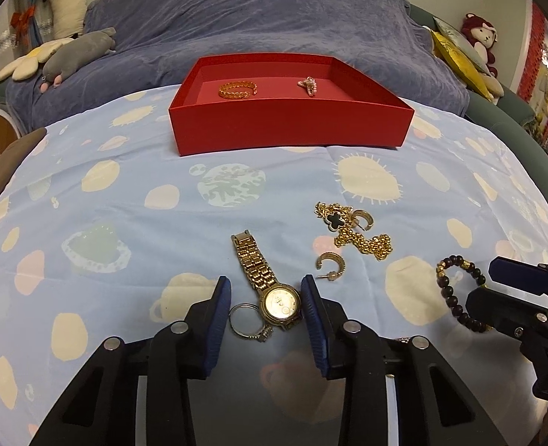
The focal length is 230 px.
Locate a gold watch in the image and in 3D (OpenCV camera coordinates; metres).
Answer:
[280,304], at (0.003, 0.042, 0.115)

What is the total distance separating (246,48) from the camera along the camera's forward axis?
62.2 cm

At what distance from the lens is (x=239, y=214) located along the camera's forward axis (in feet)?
0.516

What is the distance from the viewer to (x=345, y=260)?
0.460 feet

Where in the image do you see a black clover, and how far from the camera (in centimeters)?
[360,238], 15.0 centimeters

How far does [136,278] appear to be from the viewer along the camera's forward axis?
121 mm

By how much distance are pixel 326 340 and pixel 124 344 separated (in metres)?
0.072

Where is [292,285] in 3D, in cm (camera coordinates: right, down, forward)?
(1.0, 3.5, 12.8)

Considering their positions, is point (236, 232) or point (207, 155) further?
point (207, 155)

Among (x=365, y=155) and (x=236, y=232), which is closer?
(x=236, y=232)

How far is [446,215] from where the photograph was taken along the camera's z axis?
17.5cm

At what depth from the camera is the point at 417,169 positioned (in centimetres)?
21.5

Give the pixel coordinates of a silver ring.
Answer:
(245, 321)

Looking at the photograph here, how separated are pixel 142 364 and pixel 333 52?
94.1 centimetres

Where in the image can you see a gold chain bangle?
(237, 89)

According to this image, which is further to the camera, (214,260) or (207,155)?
(207,155)

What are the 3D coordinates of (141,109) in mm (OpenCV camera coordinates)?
(-192, -167, 271)

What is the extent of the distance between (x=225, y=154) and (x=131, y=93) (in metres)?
0.735

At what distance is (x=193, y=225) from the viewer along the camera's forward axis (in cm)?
14.9

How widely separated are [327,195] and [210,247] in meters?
0.095

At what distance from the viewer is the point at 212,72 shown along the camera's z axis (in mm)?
329

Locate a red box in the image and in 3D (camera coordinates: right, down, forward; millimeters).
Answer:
(289, 131), at (14, -82, 199)
